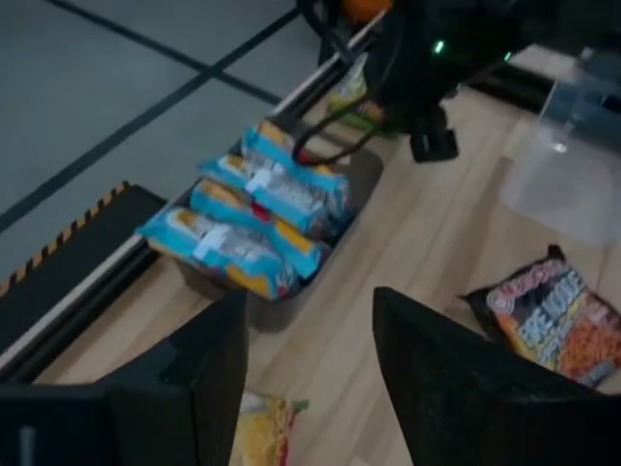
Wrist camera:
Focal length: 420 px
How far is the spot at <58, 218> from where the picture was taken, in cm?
141.1 centimetres
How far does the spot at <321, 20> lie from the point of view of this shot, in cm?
223.1 centimetres
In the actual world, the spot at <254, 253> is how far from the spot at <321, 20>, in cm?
225.5 centimetres
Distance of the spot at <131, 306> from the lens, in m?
0.378 metres
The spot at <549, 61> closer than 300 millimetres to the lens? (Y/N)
N
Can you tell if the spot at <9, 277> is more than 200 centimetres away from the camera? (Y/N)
N
